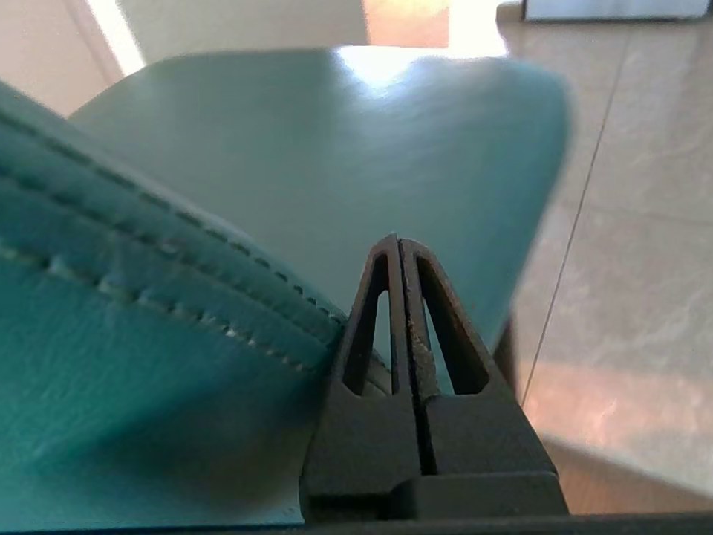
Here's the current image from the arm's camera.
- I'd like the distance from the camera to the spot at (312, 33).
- about 0.878 metres
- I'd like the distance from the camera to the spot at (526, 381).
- about 0.829 metres
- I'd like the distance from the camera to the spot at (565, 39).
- about 1.765 metres
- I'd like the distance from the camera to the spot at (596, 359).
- about 0.845 metres
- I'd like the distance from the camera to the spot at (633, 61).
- about 1.578 metres
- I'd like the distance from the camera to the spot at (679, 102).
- about 1.365 metres
